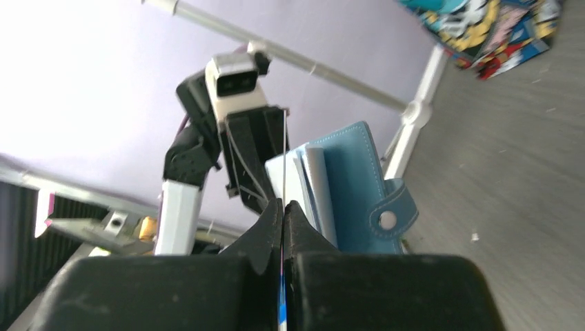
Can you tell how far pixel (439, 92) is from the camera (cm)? 59.0 centimetres
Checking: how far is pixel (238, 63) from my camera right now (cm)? 28.0 centimetres
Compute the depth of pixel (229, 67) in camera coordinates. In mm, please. 277 millimetres
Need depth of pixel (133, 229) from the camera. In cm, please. 82.3 centimetres
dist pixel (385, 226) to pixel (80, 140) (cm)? 79.7 centimetres
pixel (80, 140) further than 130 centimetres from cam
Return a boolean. False
